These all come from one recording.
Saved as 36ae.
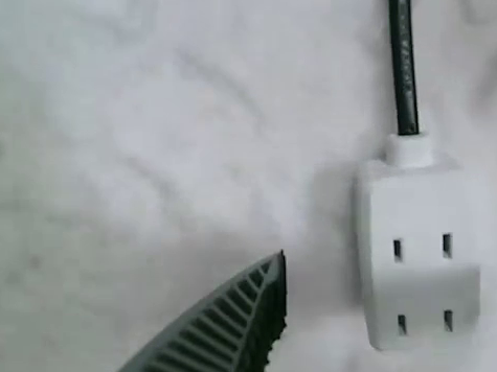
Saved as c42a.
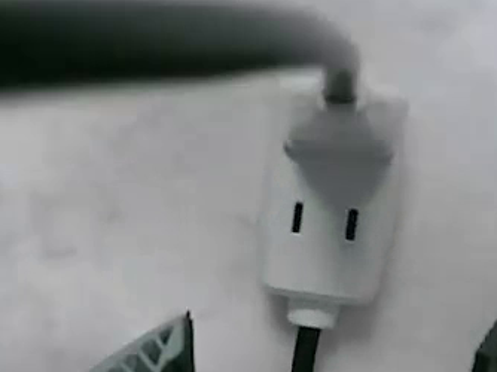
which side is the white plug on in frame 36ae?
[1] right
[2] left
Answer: 1
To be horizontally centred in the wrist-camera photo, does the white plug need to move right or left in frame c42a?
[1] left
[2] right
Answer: 1
